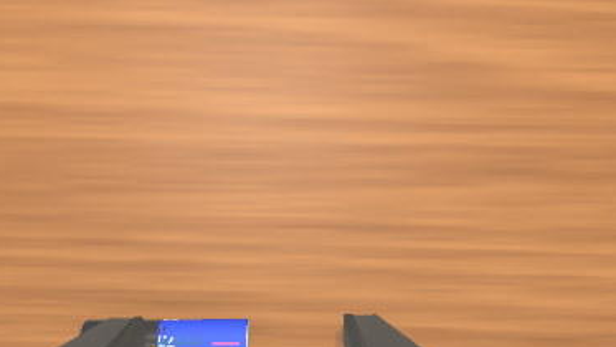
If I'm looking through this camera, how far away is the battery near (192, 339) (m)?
Looks like 0.121 m.
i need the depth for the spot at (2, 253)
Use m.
I'd say 0.124 m.
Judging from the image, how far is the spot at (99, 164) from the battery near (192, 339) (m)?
I'd say 0.051 m.
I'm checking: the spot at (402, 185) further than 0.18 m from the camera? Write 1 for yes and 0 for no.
0
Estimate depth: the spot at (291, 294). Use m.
Roughly 0.131 m.
